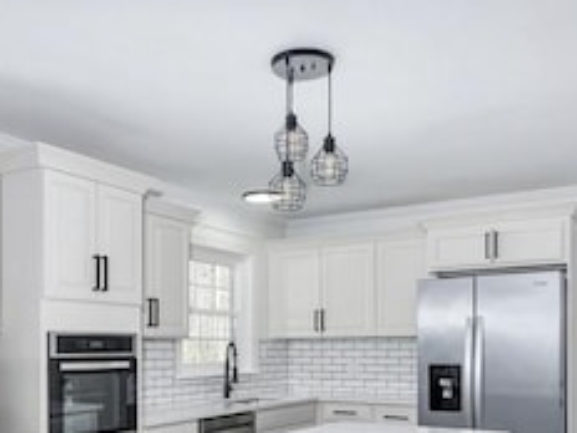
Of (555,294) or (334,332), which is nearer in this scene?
(555,294)

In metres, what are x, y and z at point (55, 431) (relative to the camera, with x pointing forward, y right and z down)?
(3.46, -1.13, 1.04)

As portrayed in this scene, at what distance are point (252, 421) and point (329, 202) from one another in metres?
1.88

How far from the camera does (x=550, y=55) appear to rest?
3.20 m

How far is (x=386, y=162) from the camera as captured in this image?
4777 millimetres

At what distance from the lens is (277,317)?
627 cm

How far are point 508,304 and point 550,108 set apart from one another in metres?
1.65

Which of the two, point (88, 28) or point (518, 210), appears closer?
point (88, 28)

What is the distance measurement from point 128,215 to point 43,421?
1235mm

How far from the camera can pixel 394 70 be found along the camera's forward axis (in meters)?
3.29

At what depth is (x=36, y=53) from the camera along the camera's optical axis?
3.02m

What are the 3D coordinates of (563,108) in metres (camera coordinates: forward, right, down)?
(3.85, 1.30, -0.48)

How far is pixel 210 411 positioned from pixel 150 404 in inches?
23.2

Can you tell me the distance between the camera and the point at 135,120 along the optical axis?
390 cm

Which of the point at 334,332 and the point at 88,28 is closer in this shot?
the point at 88,28

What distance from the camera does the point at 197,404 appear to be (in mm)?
5432

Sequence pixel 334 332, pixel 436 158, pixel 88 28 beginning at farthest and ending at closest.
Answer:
pixel 334 332 → pixel 436 158 → pixel 88 28

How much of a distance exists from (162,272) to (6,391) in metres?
1.44

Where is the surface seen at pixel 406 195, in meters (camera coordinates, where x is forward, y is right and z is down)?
(5.77, 0.86, -0.12)

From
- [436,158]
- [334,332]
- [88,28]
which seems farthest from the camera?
[334,332]

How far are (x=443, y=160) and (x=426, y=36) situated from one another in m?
1.87

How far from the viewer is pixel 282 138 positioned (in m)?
2.86

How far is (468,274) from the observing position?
210 inches
